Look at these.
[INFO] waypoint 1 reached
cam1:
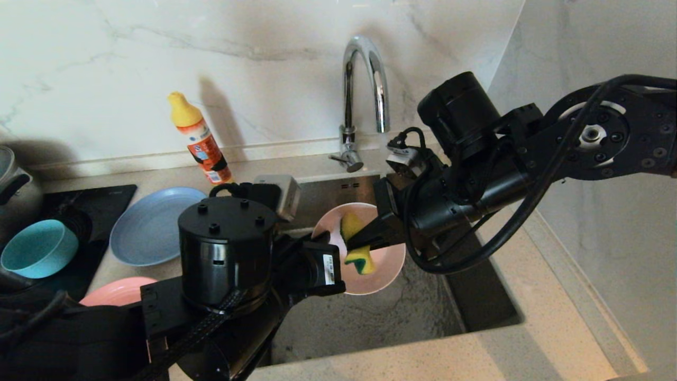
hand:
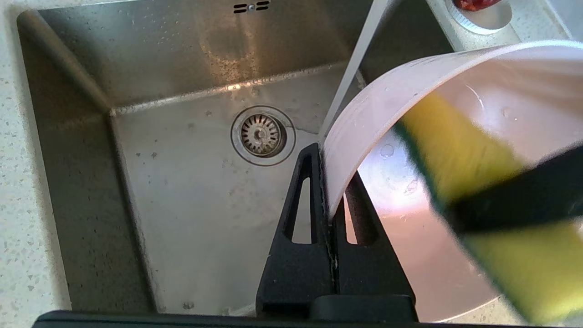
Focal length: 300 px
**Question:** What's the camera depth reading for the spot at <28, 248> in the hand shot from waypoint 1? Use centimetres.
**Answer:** Approximately 22.3cm.

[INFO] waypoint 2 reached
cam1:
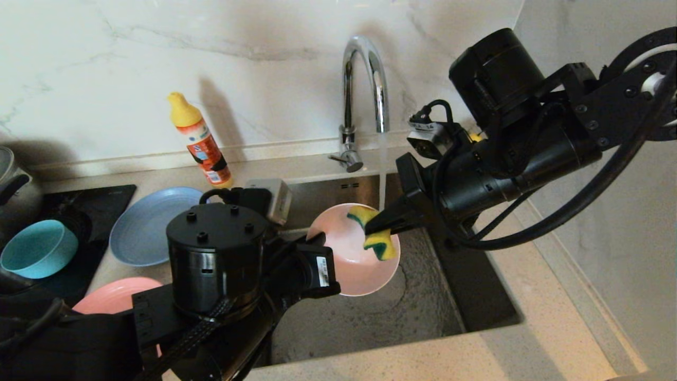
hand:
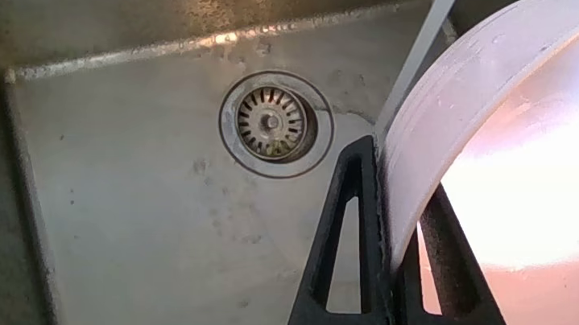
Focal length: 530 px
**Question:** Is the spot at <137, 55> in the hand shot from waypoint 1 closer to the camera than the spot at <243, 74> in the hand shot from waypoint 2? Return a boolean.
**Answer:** True

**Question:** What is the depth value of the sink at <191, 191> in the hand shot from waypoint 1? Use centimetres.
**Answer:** Approximately 48.2cm.

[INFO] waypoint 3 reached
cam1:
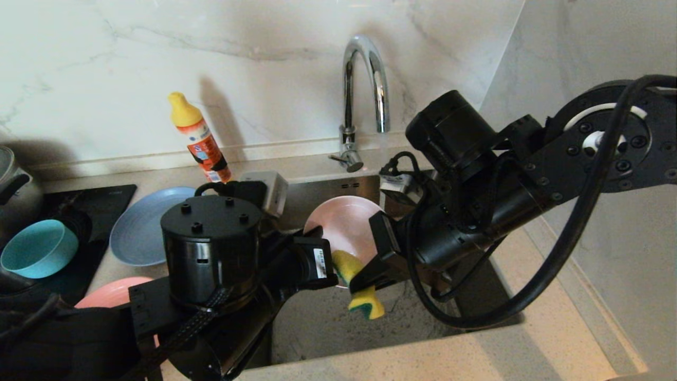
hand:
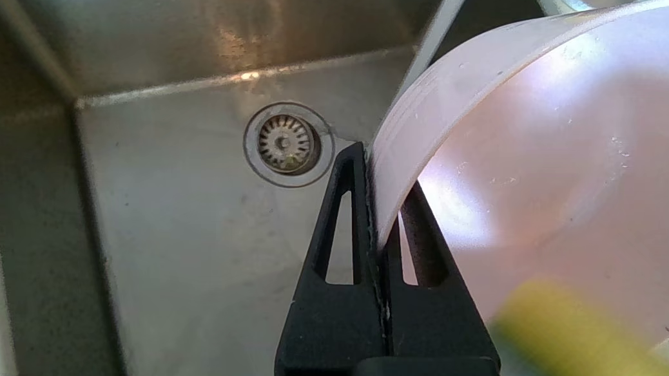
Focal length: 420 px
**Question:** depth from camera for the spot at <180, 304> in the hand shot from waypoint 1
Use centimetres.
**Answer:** Approximately 43.2cm.

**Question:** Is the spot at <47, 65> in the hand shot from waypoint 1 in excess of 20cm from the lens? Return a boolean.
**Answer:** True

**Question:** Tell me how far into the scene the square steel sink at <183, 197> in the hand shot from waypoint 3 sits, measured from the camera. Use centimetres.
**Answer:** Approximately 48.7cm.

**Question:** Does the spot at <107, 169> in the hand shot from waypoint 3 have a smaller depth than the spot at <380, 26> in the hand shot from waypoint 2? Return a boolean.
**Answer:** True

